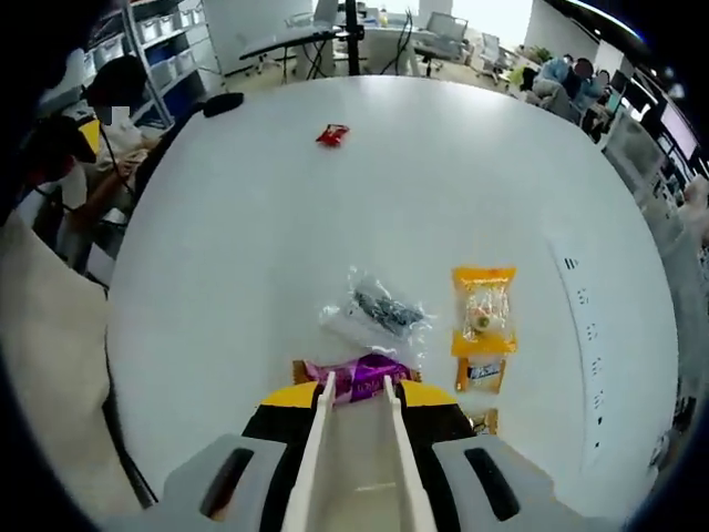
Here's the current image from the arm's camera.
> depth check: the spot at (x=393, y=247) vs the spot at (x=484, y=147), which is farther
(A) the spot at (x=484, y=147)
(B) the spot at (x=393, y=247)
A
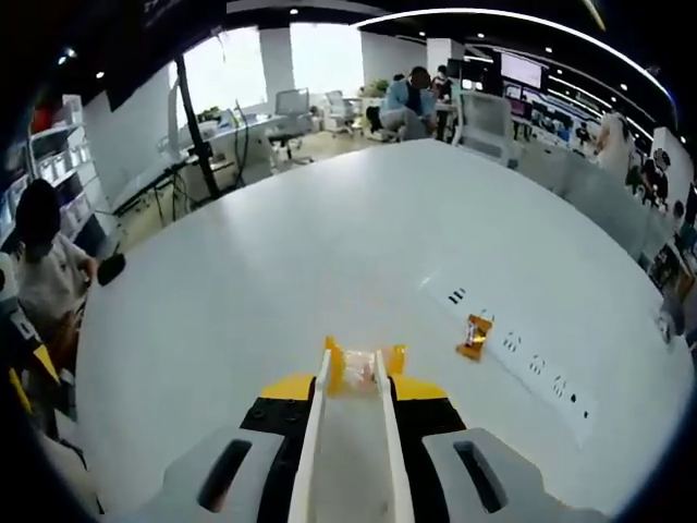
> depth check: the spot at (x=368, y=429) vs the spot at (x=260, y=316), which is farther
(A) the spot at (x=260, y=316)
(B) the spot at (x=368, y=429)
A
